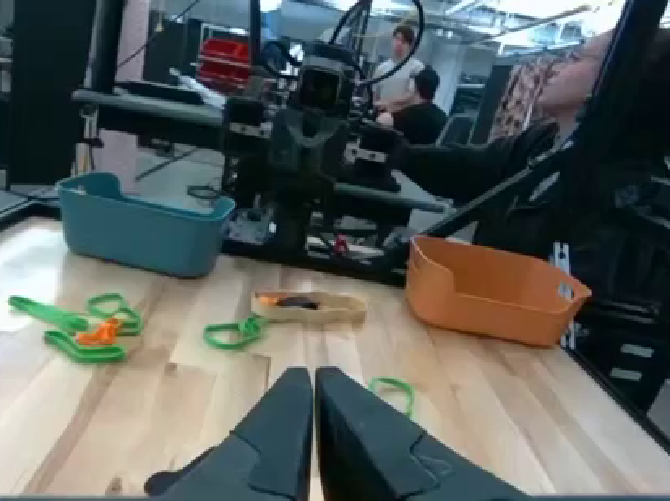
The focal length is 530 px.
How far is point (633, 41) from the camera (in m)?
0.629
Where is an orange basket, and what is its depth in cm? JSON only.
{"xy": [458, 299], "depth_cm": 61.2}
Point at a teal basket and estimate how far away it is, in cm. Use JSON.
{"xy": [158, 237], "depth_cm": 60.4}
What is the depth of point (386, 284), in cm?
75.5
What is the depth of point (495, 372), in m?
0.551
